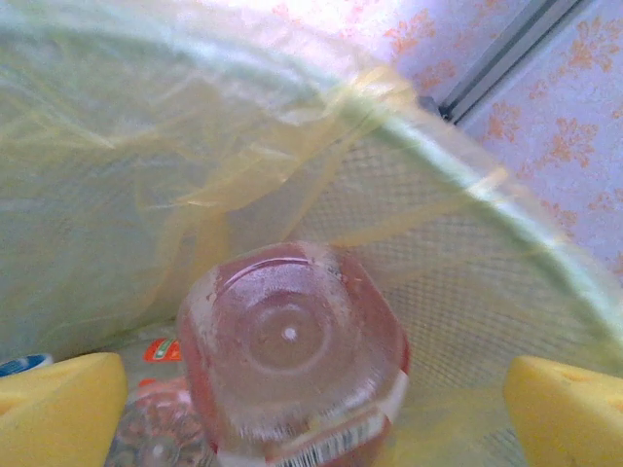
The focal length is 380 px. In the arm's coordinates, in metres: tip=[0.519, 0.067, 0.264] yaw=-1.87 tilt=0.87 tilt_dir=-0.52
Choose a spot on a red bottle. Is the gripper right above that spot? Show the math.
Red bottle: pixel (295, 345)
Spot straight below the gripper: (301, 375)
Error right in the image ≈ -0.001 m
Error up in the image ≈ 0.009 m
Image right, in the arm's axes = (cos(yaw), sin(yaw)) = (cos(-1.87), sin(-1.87)) = (-0.295, -0.956)
Image up, in the arm's axes = (-sin(yaw), cos(yaw)) = (0.956, -0.295)
Move = error right × image right + error up × image up = -0.001 × (-0.295, -0.956) + 0.009 × (0.956, -0.295) = (0.009, -0.002) m
New position = tip + move = (0.519, 0.067) + (0.009, -0.002) = (0.528, 0.065) m
Distance to move = √(0.009² + (-0.002)²) = 0.009 m
Lined up (within 0.02 m)? 0.009 < 0.02, so yes
